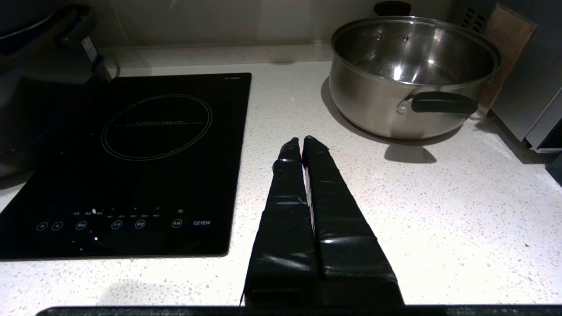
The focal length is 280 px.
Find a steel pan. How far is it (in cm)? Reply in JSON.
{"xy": [412, 74], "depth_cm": 53.2}
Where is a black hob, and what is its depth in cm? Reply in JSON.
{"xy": [132, 153], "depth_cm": 44.3}
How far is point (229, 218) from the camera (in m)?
0.358
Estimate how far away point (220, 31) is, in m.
0.619
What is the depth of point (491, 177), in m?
0.400
